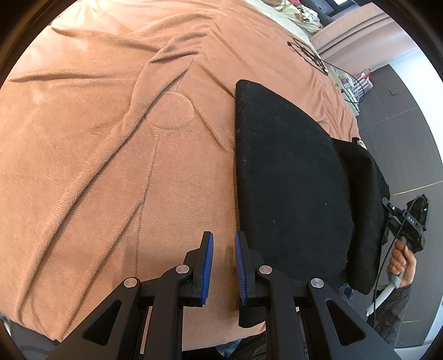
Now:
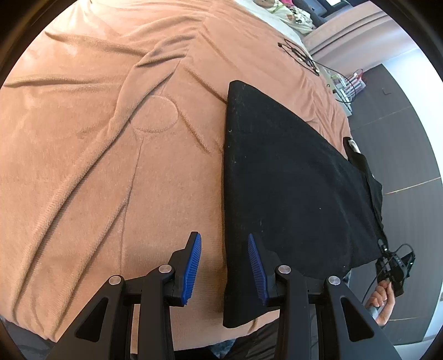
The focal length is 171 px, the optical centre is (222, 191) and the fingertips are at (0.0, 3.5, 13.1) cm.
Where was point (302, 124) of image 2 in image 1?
[311, 124]
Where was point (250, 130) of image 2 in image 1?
[259, 129]
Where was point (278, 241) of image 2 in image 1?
[288, 240]
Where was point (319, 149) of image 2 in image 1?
[327, 149]
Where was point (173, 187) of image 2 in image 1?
[191, 186]
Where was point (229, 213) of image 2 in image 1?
[243, 213]
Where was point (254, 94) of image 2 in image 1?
[261, 93]
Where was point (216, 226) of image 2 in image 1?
[234, 226]
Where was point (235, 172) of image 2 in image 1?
[246, 171]
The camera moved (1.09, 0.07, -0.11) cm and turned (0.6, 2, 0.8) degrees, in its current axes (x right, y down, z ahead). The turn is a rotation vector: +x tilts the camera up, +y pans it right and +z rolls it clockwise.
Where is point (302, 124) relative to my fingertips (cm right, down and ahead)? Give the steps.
In image 1: (311, 124)
Lens distortion: too large to triangulate
Estimated depth ≈ 24.6 cm
Right of the camera ≈ 13.3 cm
Down from the camera ≈ -11.1 cm
From the fingertips = (right, down, depth) - fingertips = (13.3, -11.1, 24.6) - (0.0, 3.5, 13.1) = (13.3, -14.6, 11.5) cm
If I closed now, would that point be between the fingertips? no
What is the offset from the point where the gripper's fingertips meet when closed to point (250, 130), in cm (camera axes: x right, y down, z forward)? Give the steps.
In image 1: (259, 129)
Lens distortion: small
Corrected for the turn = (259, 129) rotated by (-0.6, -2, -0.8) degrees = (252, 131)
Shift in x = 252 - 250 = 2 px, too small to triangulate
Estimated depth ≈ 18.7 cm
Right of the camera ≈ 3.3 cm
Down from the camera ≈ -7.1 cm
From the fingertips = (right, down, depth) - fingertips = (3.3, -7.1, 18.7) - (0.0, 3.5, 13.1) = (3.3, -10.6, 5.6) cm
If I closed now, would that point be between the fingertips? no
